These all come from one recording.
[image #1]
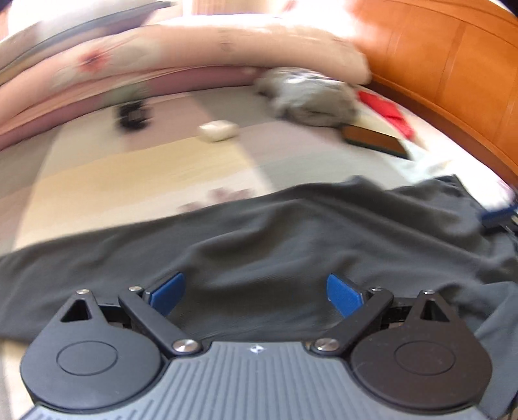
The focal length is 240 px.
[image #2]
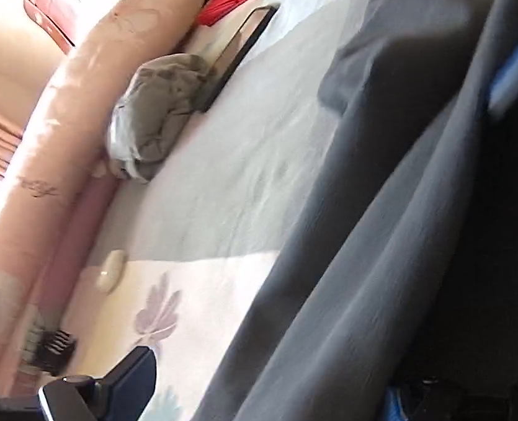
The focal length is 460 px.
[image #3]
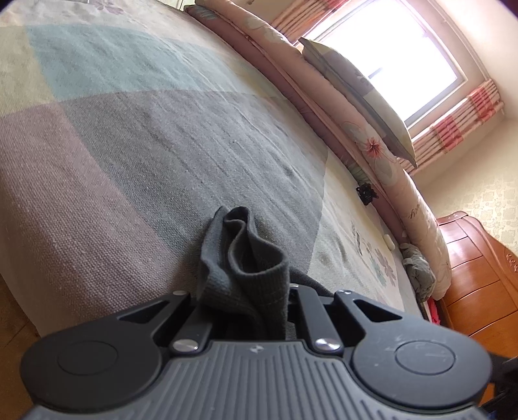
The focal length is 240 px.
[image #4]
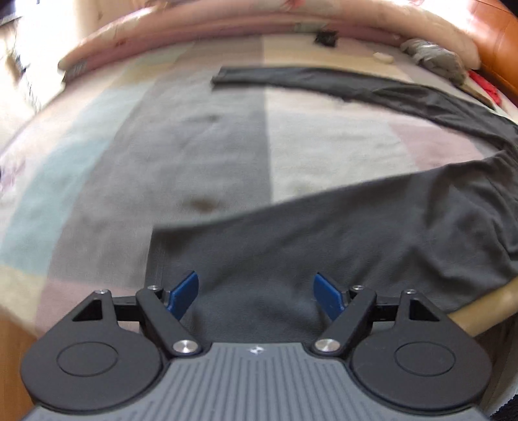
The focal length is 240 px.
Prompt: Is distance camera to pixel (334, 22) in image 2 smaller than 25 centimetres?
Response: No

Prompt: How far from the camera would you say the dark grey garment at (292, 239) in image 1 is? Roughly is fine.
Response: 24 centimetres

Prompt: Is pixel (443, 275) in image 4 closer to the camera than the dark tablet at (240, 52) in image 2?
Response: Yes

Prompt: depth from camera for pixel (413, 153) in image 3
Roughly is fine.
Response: 86 centimetres

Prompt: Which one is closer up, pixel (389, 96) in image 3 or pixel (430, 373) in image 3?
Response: Pixel (430, 373) in image 3

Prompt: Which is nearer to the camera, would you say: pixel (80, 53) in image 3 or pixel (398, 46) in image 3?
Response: Pixel (80, 53) in image 3

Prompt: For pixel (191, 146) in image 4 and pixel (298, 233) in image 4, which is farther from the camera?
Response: Pixel (191, 146) in image 4

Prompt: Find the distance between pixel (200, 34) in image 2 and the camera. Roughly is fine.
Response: 87 centimetres

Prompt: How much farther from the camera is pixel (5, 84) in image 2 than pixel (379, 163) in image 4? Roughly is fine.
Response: 203 centimetres

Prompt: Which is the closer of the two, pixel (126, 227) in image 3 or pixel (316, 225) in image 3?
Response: Pixel (126, 227) in image 3

